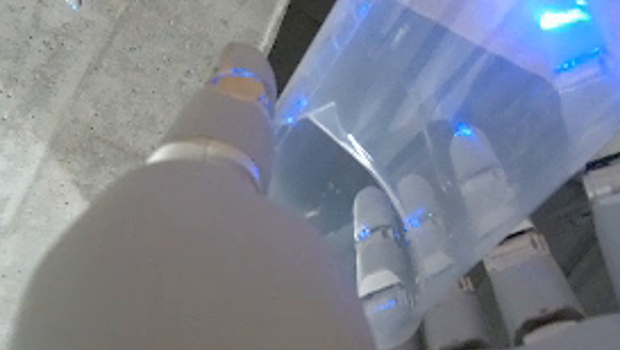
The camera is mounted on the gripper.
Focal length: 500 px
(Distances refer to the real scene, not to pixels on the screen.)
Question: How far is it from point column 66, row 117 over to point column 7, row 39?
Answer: 6.1 inches

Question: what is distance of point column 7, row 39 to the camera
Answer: 32.9 inches

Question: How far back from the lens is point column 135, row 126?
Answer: 41.2 inches

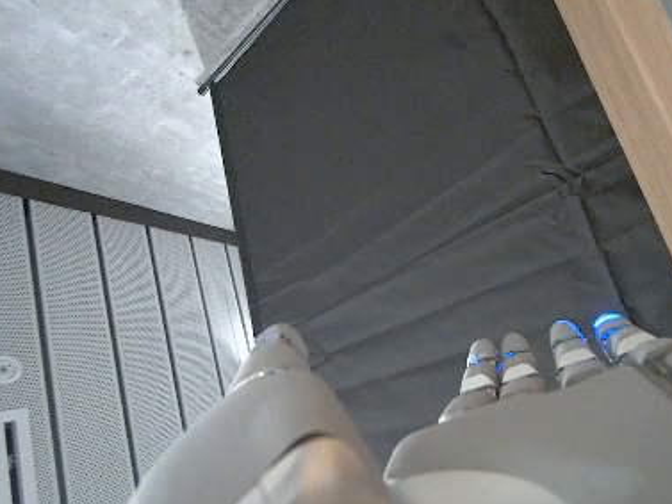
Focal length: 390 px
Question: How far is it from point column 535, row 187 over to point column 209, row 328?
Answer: 58.2 inches

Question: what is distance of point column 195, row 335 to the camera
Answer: 67.1 inches

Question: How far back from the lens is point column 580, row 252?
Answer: 22.2 inches

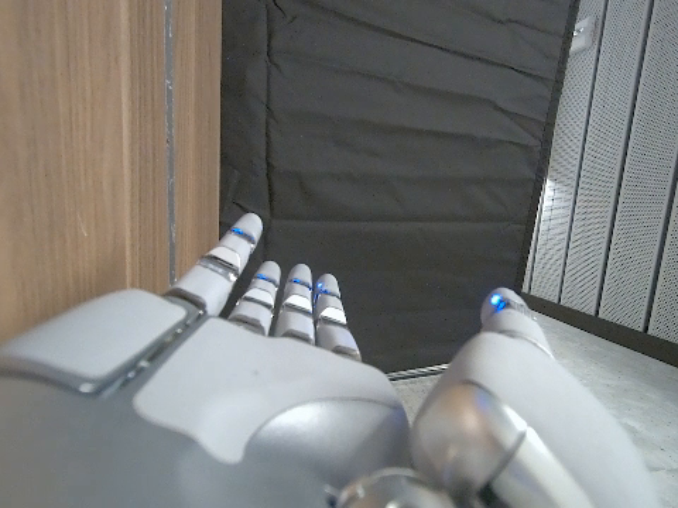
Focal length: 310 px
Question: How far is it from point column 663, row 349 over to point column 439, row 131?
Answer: 45.5 inches

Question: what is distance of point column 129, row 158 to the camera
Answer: 8.1 inches

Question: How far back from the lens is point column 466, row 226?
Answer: 31.9 inches

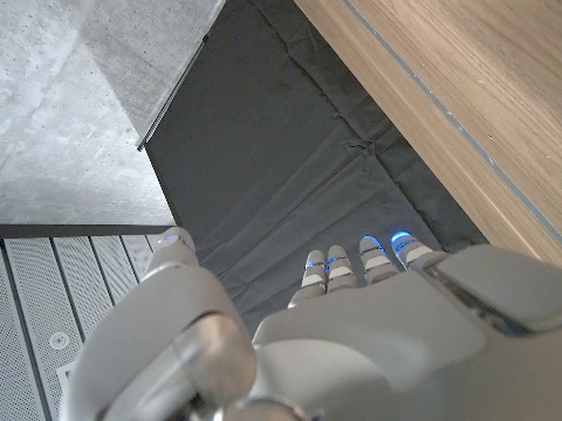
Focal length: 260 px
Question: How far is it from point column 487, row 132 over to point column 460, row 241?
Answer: 16.4 inches

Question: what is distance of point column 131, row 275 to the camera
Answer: 60.8 inches

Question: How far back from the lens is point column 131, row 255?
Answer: 64.0 inches

